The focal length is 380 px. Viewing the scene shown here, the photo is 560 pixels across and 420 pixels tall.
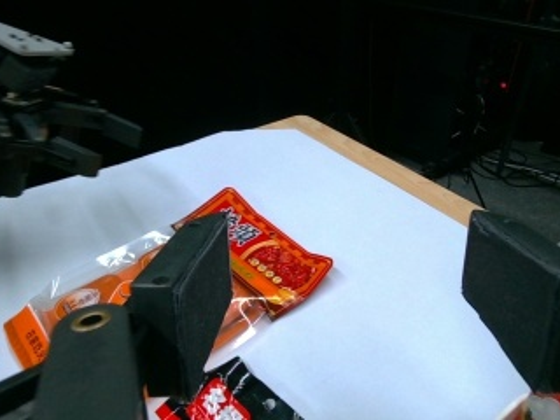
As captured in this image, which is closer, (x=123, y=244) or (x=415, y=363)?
(x=415, y=363)

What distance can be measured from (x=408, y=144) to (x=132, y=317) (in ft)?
6.00

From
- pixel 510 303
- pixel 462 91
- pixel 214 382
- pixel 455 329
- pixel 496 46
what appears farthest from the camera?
pixel 496 46

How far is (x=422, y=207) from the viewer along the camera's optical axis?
47.1 centimetres

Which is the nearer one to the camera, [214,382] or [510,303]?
[510,303]

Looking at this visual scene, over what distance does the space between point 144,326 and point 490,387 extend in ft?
1.02

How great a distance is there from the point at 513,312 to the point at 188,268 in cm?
6.7

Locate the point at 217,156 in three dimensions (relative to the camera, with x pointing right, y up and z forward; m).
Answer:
(-0.095, 0.083, 0.606)

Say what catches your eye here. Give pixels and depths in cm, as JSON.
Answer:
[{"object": "orange packet", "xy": [251, 240], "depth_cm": 42.8}]

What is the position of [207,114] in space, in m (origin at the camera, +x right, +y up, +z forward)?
(-0.256, 0.342, 1.391)

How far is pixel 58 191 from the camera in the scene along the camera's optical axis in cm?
54.8

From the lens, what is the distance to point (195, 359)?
75 mm

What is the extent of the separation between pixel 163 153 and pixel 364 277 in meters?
0.40

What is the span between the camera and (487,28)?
1006 mm

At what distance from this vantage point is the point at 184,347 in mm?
70

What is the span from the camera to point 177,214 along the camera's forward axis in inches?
19.35

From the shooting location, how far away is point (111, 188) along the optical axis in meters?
0.55

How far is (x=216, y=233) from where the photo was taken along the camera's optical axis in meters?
0.09
